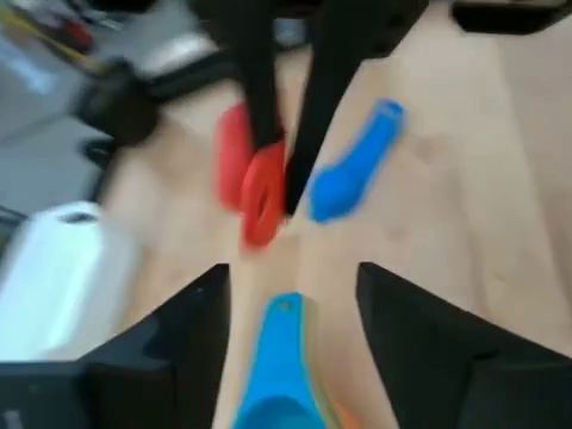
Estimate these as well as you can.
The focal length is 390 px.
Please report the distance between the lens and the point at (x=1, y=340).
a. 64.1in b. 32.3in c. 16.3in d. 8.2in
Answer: c. 16.3in
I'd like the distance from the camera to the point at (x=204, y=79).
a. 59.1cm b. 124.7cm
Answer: a. 59.1cm
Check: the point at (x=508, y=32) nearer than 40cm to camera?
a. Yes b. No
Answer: a. Yes
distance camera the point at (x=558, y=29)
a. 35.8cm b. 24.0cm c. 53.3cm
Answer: a. 35.8cm
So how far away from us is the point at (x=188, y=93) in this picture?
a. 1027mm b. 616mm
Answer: b. 616mm
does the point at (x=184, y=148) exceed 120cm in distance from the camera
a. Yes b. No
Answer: b. No
